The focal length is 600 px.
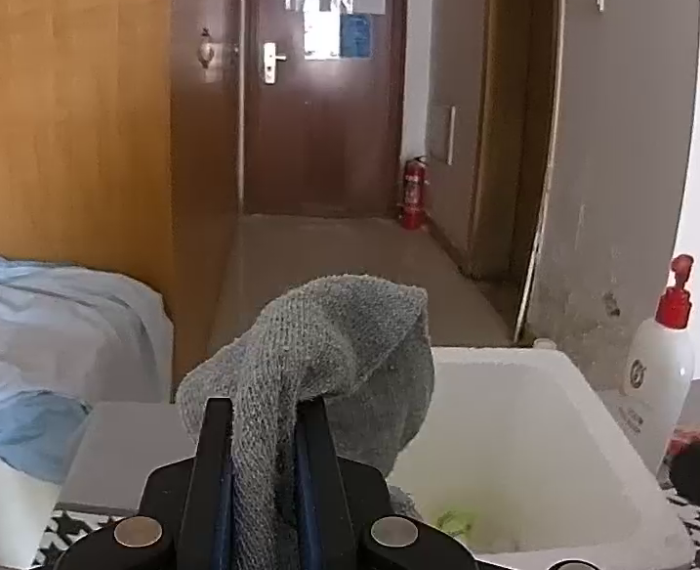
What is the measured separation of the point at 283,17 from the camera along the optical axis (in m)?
3.462

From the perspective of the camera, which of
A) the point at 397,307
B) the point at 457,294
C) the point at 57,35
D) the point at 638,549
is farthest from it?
the point at 457,294

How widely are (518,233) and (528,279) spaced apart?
1.459 ft

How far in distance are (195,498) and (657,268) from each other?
1.645 meters

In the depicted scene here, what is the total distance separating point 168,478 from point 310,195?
3.855 m

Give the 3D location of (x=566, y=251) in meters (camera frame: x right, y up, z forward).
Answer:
(0.767, 0.109, 2.023)

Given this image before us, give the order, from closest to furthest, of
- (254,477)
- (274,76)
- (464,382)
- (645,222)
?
(254,477) → (464,382) → (645,222) → (274,76)

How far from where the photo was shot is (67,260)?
1347 millimetres

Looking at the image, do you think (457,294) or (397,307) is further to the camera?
(457,294)

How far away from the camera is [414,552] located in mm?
77

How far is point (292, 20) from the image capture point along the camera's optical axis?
3474 millimetres

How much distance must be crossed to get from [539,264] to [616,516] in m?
2.127

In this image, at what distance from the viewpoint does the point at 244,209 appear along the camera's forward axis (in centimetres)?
386.5

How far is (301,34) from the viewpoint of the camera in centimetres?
351.6

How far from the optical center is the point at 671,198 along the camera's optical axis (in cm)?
141.1

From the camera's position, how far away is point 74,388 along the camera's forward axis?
37.89 inches

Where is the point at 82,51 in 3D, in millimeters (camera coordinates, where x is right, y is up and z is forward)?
(-585, 522, 1169)

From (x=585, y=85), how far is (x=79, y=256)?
1.637m

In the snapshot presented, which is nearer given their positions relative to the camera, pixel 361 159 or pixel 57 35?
pixel 57 35

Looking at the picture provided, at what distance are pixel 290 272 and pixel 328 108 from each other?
51.21 inches

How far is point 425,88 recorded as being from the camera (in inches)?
146.90

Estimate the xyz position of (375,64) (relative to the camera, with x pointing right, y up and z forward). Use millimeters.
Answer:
(187, 1391, 3640)

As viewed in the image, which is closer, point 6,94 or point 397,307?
point 397,307
